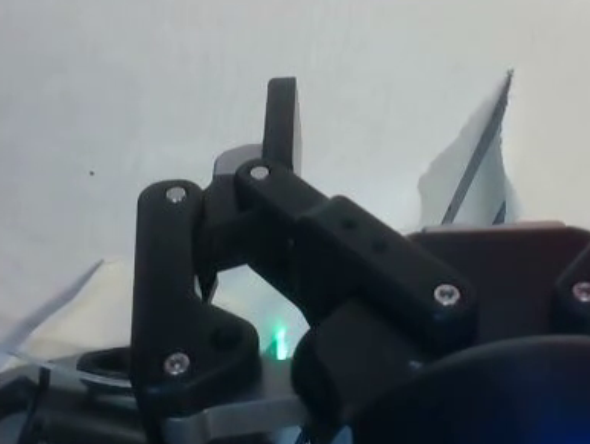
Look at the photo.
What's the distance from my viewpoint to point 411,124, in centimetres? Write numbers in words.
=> Sixty-two centimetres
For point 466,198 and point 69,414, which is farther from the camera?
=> Point 69,414
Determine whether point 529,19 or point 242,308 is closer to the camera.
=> Point 529,19
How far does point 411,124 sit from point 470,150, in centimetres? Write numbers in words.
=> Five centimetres
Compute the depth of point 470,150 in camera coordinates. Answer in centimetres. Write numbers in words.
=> Sixty-four centimetres
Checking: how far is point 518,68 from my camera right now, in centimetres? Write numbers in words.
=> Fifty-nine centimetres
